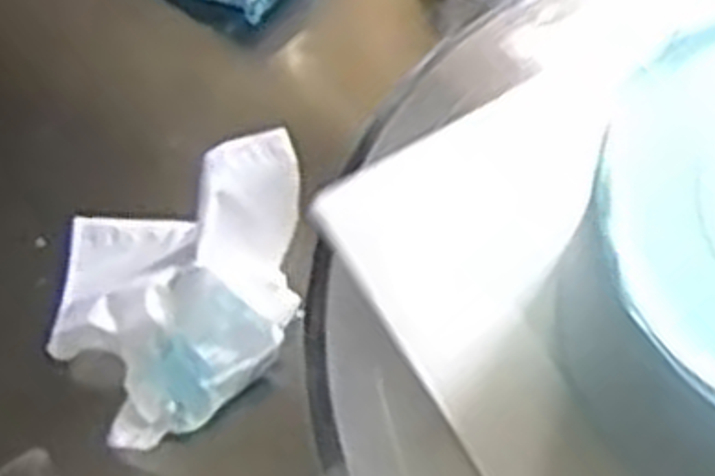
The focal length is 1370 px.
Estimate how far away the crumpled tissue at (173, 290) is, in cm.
58.2
